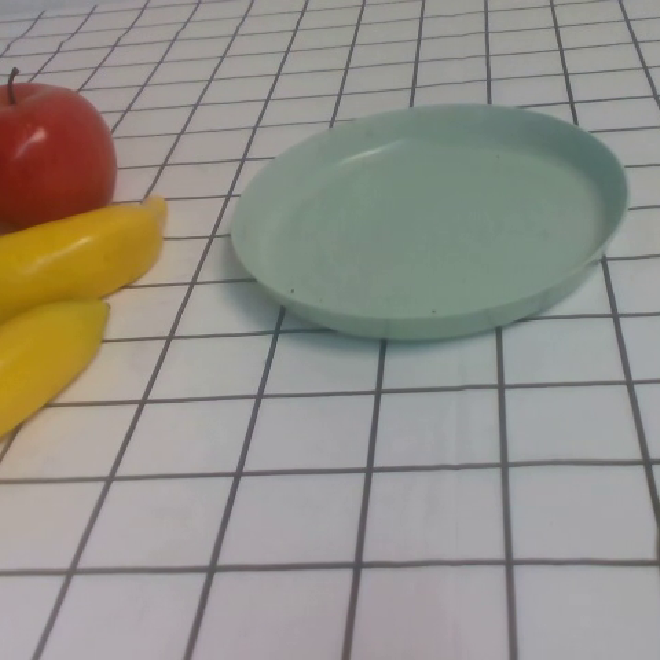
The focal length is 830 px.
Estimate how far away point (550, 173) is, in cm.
44.5
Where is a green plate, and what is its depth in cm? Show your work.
Pixel: (429, 216)
Edge pixels: (231, 222), (619, 222)
Apparent span = 619 - 231 = 388 px
Actual span ≈ 18.7 cm
Distance from the camera = focal length * actual span / apparent span = 830 * 18.7 / 388 = 40.0 cm
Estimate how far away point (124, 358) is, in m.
0.369
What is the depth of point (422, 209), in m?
0.433
